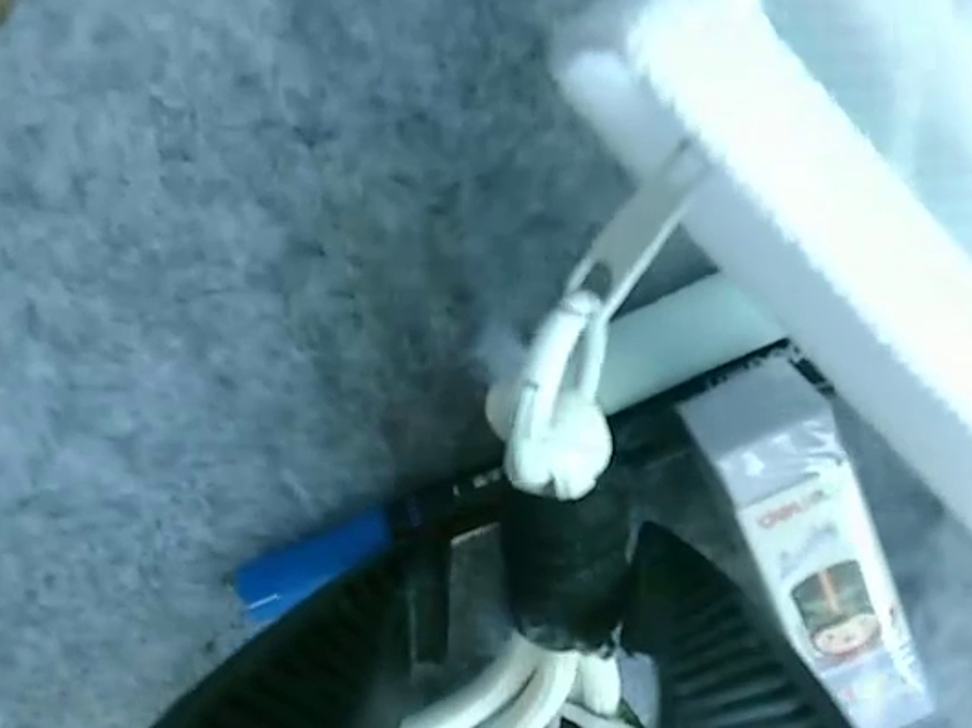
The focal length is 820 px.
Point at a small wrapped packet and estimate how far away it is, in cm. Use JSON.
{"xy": [806, 560], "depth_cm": 10.8}
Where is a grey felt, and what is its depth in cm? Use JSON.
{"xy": [169, 285], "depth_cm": 11.5}
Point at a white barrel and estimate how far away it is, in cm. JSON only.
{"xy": [705, 323], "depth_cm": 11.1}
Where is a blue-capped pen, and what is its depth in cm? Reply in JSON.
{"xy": [307, 563], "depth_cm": 12.4}
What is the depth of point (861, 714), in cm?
12.3
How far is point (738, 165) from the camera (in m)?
0.075
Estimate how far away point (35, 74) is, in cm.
10.6
